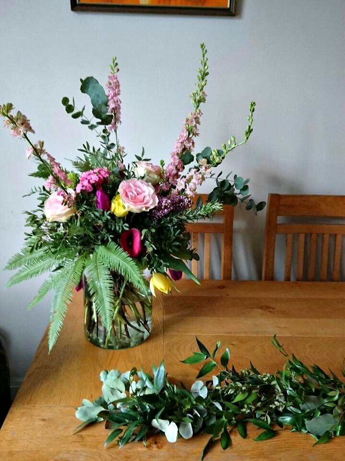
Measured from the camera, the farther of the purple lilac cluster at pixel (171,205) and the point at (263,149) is the point at (263,149).
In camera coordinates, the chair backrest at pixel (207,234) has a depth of 6.3 feet.
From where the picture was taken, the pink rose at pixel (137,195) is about 4.2 feet away.
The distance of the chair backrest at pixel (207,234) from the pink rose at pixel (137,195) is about 2.2 feet.
